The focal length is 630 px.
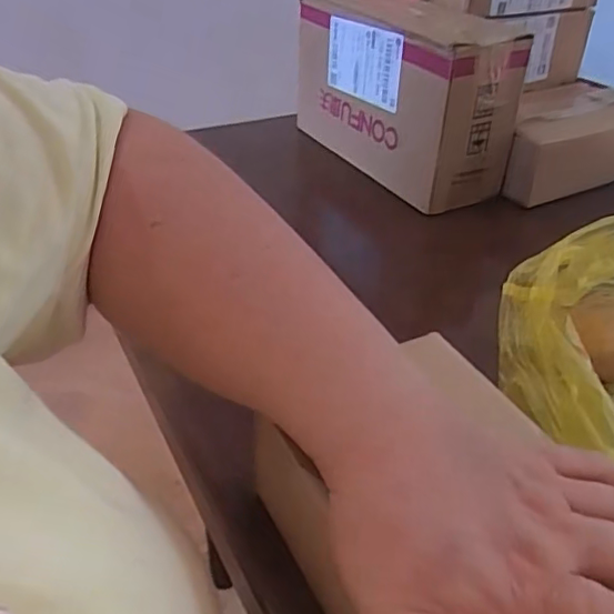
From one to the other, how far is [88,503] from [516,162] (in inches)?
21.78

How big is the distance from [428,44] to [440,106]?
0.059 meters

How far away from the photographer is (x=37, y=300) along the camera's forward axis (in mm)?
255

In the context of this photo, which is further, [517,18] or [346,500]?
[517,18]

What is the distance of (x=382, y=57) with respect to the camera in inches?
24.92

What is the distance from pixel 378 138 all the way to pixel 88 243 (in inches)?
18.08

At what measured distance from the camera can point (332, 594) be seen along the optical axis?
11.79 inches

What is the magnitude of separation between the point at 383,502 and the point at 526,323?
207 mm

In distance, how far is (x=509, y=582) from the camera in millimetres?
215

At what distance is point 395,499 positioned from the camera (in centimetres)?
22.1

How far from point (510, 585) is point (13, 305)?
0.674ft

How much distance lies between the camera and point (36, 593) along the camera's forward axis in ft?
0.573

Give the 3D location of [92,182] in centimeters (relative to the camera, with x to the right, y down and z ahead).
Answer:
(-9.2, -5.4, 27.2)

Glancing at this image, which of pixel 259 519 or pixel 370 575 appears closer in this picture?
pixel 370 575

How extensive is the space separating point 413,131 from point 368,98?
3.31 inches

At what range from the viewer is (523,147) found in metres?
0.624

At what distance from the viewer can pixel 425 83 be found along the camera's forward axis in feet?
1.913

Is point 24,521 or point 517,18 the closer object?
point 24,521

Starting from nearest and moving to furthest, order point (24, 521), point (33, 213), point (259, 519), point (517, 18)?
1. point (24, 521)
2. point (33, 213)
3. point (259, 519)
4. point (517, 18)

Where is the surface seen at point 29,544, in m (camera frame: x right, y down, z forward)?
(-0.078, 0.067, 0.186)

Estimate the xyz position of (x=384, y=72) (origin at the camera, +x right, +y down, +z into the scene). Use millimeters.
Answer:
(81, -243, 634)

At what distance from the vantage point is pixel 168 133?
309 millimetres

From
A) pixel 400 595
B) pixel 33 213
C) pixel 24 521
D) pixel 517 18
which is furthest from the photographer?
pixel 517 18
